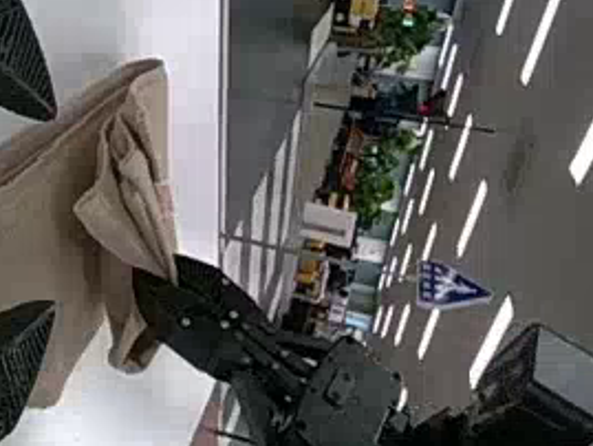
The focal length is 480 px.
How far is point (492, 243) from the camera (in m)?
5.776
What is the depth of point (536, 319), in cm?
425.2
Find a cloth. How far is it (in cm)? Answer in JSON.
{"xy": [60, 204], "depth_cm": 29.2}
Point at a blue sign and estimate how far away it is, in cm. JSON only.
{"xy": [446, 292], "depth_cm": 325.2}
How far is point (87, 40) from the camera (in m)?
0.333
